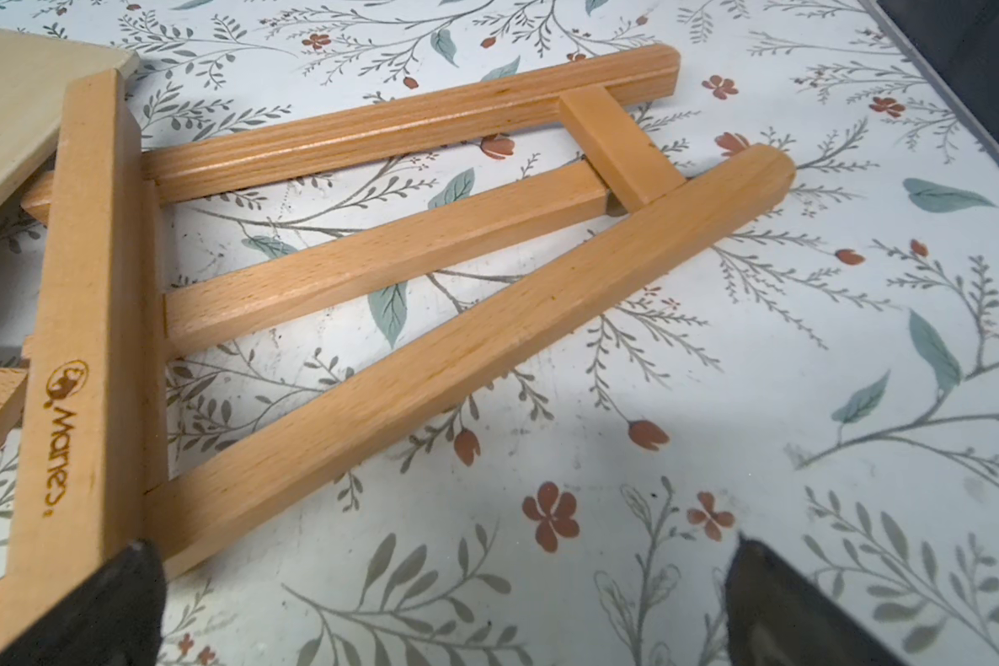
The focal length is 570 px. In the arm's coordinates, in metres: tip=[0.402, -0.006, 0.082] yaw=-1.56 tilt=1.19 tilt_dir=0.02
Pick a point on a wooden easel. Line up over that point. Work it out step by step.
Wooden easel: at (98, 494)
Going straight down, the gripper lands at: (458, 653)
Error right in the picture ≈ -0.080 m
Error up in the picture ≈ 0.020 m
Picture right, in the arm's axes = (cos(yaw), sin(yaw)) = (cos(-1.56), sin(-1.56)) = (0.011, -1.000)
Picture up, in the arm's axes = (-sin(yaw), cos(yaw)) = (1.000, 0.011)
Move = error right × picture right + error up × picture up = -0.080 × (0.011, -1.000) + 0.020 × (1.000, 0.011) = (0.019, 0.080) m
New position = tip + move = (0.402, -0.006) + (0.019, 0.080) = (0.421, 0.074) m
Length of the move = √(0.019² + 0.080²) = 0.082 m
Lined up before the move (within 0.02 m)? 0.082 ≥ 0.02, so no
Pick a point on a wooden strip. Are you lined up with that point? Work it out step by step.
Wooden strip: at (311, 279)
Going straight down, the gripper lands at: (458, 653)
Error right in the picture ≈ -0.053 m
Error up in the picture ≈ 0.103 m
Picture right, in the arm's axes = (cos(yaw), sin(yaw)) = (cos(-1.56), sin(-1.56)) = (0.011, -1.000)
Picture up, in the arm's axes = (-sin(yaw), cos(yaw)) = (1.000, 0.011)
Move = error right × picture right + error up × picture up = -0.053 × (0.011, -1.000) + 0.103 × (1.000, 0.011) = (0.102, 0.054) m
New position = tip + move = (0.402, -0.006) + (0.102, 0.054) = (0.504, 0.048) m
Length of the move = √(0.102² + 0.054²) = 0.115 m
Lined up (within 0.02 m)? 0.115 ≥ 0.02, so no
